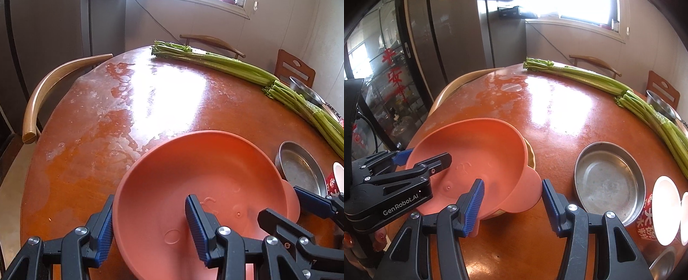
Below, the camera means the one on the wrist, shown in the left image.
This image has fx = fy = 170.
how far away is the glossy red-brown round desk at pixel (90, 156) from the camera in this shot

~7.1 in

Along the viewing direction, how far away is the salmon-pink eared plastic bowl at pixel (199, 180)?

~5.8 in

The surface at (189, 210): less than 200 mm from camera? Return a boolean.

True

